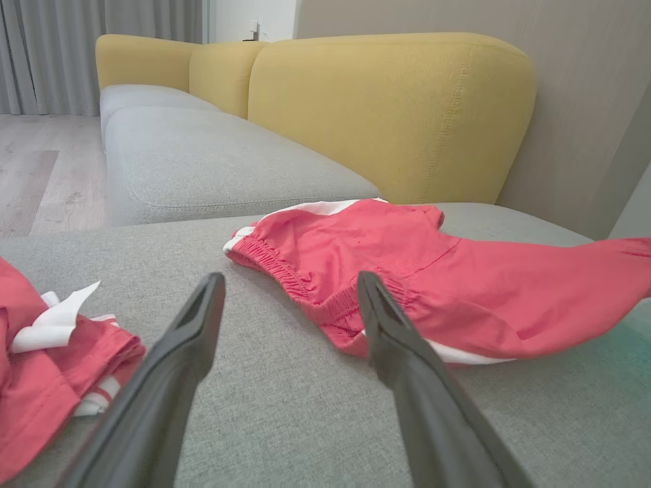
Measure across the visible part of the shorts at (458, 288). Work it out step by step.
Real size: about 30.6 cm
Edge pixels: (233, 261), (631, 309)
Size in pixels = sqrt((631 - 233)^2 + (309 - 261)^2) = 401 px
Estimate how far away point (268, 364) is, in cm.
20.6
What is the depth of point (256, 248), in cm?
26.8
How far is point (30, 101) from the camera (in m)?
2.75
